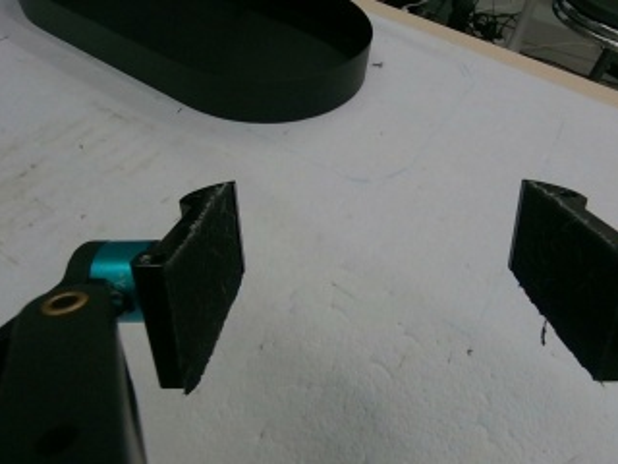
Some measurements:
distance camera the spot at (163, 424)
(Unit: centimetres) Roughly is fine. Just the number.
15

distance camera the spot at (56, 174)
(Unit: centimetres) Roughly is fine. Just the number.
23

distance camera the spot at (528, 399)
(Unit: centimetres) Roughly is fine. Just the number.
16

